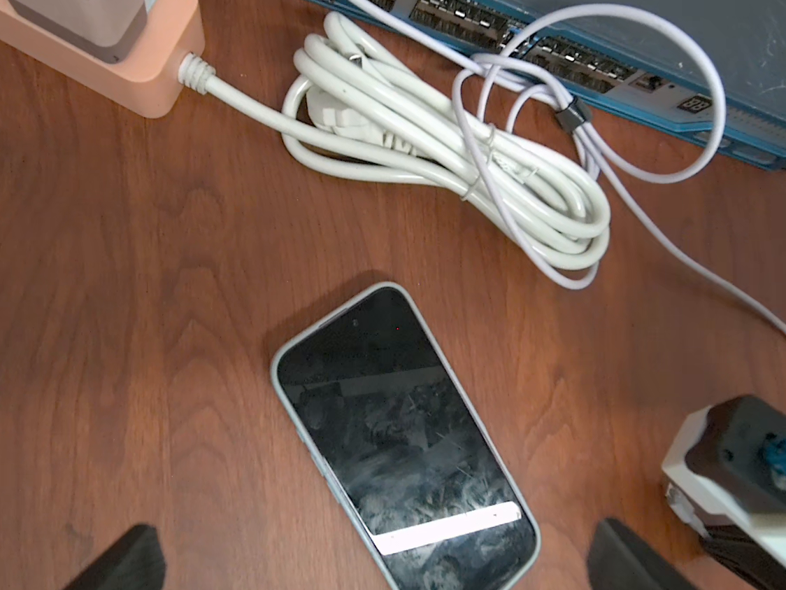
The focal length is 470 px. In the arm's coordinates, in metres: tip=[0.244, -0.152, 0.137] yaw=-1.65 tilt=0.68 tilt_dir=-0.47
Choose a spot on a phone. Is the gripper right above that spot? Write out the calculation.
Phone: at (370, 389)
Spot straight below the gripper: (304, 431)
Offset right in the image ≈ 0.030 m
Offset up in the image ≈ 0.015 m
Image right, in the arm's axes = (cos(yaw), sin(yaw)) = (cos(-1.65), sin(-1.65)) = (-0.079, -0.997)
Image up, in the arm's axes = (-sin(yaw), cos(yaw)) = (0.997, -0.079)
Move = offset right · image right + offset up · image up = 0.030 · (-0.079, -0.997) + 0.015 · (0.997, -0.079) = (0.013, -0.031) m
Goal = tip + move = (0.244, -0.152) + (0.013, -0.031) = (0.257, -0.183) m
Distance to move = √(0.013² + (-0.031)²) = 0.034 m
Lined up (within 0.02 m)? 0.034 ≥ 0.02, so no
